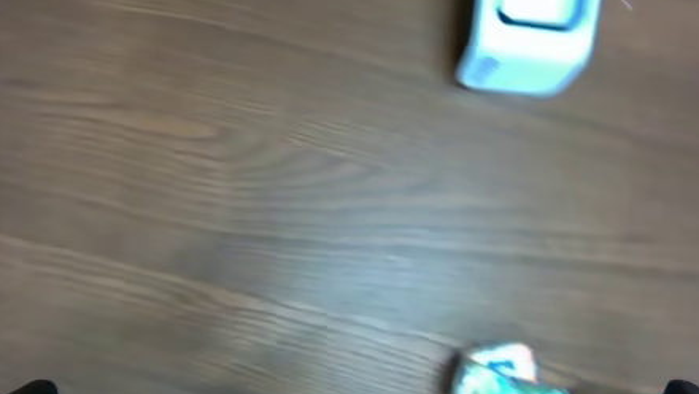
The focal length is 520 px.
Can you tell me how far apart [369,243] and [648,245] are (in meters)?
0.241

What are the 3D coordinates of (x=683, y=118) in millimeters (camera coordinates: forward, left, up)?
(478, -300, 70)

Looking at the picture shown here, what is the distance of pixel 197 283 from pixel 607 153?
1.190 feet

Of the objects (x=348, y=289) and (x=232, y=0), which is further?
(x=232, y=0)

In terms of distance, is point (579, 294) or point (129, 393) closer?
point (129, 393)

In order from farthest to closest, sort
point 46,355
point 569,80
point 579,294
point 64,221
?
point 569,80 → point 579,294 → point 64,221 → point 46,355

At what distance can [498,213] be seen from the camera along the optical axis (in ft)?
1.417

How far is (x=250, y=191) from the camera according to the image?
0.408 meters

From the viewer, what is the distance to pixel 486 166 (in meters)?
0.440

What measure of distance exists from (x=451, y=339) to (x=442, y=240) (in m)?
0.078

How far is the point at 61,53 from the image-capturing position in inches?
16.28

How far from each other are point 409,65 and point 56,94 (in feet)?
0.948

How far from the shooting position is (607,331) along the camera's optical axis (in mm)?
421

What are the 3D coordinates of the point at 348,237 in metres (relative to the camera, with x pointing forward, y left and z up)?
(0.410, 0.001, -0.033)

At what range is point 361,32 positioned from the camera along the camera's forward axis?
45.4 cm

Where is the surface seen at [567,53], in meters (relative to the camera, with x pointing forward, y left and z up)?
(0.409, -0.167, 0.110)

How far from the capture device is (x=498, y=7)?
39.8 cm

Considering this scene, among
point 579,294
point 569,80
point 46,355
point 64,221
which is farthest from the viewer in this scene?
point 569,80

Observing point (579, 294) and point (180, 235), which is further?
point (579, 294)

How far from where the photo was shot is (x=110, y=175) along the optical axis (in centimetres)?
39.5

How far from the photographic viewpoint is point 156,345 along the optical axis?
0.370m

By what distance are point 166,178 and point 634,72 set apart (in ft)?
1.381

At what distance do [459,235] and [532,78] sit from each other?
0.464 feet
